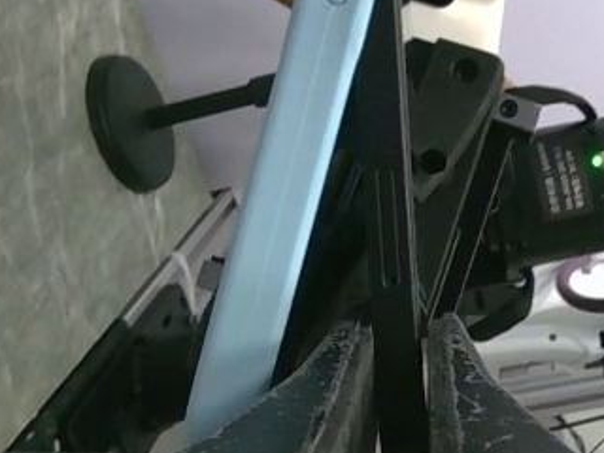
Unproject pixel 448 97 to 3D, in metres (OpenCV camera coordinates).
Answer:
(0.042, -0.037, 0.230)

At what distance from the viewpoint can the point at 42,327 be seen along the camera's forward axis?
0.52 meters

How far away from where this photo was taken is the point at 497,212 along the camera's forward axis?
31.5 cm

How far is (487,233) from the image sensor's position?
322 millimetres

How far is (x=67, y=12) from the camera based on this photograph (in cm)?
63.1

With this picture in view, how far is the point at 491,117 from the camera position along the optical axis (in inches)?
9.42

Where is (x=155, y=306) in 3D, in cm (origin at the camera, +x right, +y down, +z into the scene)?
(-10.8, 6.2, 65.2)

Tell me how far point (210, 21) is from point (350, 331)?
2.251ft

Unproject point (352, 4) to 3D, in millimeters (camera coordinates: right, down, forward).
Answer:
(8, -35, 130)

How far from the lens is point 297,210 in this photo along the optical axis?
0.13 m

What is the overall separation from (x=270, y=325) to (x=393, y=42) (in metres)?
0.05

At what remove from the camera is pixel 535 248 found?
1.045ft

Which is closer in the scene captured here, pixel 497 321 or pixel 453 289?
pixel 453 289

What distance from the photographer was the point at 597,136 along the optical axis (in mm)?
313

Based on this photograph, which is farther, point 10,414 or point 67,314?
point 67,314

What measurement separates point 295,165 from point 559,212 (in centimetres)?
20.8

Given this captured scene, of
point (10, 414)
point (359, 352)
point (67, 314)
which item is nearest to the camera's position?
point (359, 352)

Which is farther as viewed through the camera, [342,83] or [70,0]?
[70,0]

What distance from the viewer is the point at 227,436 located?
8.9 centimetres

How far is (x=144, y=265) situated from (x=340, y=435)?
58.4cm

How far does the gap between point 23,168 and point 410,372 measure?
1.482 ft

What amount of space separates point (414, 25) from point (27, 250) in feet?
1.12

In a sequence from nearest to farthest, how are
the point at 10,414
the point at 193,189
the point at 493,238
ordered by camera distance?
the point at 493,238
the point at 10,414
the point at 193,189
